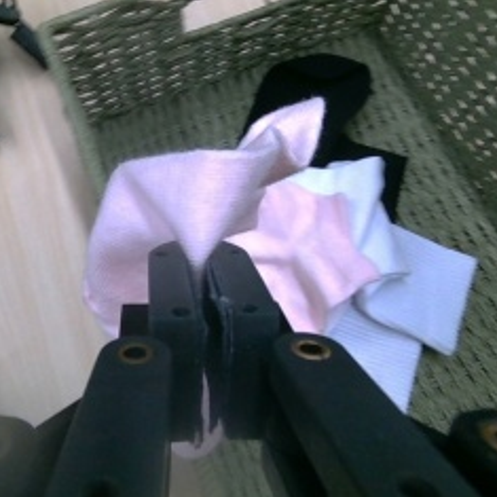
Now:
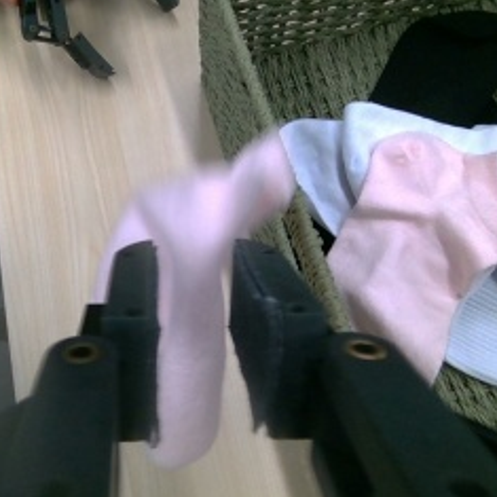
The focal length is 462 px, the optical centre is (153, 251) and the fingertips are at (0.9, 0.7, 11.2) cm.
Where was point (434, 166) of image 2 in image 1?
[288, 210]
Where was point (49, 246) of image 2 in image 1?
out of view
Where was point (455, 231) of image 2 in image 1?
[307, 272]
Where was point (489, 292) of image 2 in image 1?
[352, 321]
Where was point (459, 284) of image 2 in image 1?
[318, 320]
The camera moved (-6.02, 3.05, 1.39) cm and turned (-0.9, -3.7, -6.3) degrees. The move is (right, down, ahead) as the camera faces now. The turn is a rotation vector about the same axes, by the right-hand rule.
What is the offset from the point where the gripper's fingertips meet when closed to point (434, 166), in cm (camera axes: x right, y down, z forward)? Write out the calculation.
In image 1: (288, 210)
Lens distortion: small
Without the rotation = (288, 210) rotated by (0.9, 3.7, 6.3) degrees = (325, 219)
Parallax in x = 325 - 434 = -109 px
Pixels from centre = 325 - 153 = 172 px
Depth = (focal length * move right - pixels from centre * move ahead) / parallax = (462 * (-6.02) - 172 * 1.39) / (-109) = (-2781.24 - 239.08) / (-109) = -3020.32 / (-109) = 27.7 cm
Right of the camera ~ 17.0 cm
Down from the camera ~ -5.2 cm
From the fingertips = (right, down, depth) - fingertips = (17.0, -5.2, 27.7) - (0.9, 0.7, 11.2) = (16.1, -5.9, 16.5) cm
If I closed now, would that point be between the fingertips? no
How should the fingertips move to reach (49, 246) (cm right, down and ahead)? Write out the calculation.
In image 1: out of view, so can't triangulate
Estimated depth ~ 34.2 cm
Right of the camera = (x - centre x) * depth / focal length = (49 - 153) * 34.2 / 462 = -7.7 cm
Down from the camera = (y - centre y) * depth / focal length = (246 - 251) * 34.2 / 462 = -0.4 cm
From the fingertips = (right, down, depth) - fingertips = (-7.7, -0.4, 34.2) - (0.9, 0.7, 11.2) = (-8.6, -1.1, 23.0) cm
If I closed now, would that point be between the fingertips? no
